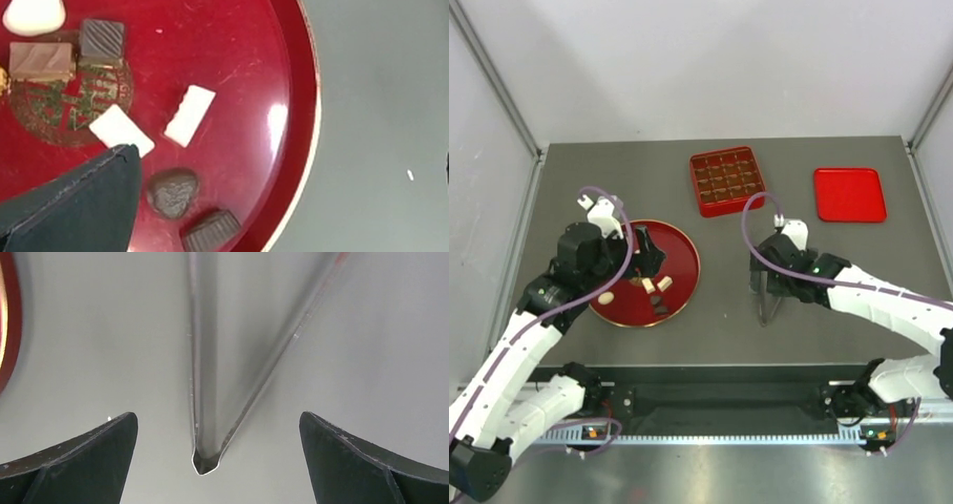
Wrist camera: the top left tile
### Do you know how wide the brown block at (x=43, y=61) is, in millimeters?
23 mm

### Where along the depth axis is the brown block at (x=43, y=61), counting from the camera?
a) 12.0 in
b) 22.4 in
a

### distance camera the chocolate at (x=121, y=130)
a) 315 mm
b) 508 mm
a

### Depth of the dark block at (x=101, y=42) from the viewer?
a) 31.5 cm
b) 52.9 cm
a

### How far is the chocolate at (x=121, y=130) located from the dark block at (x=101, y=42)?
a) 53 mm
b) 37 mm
a

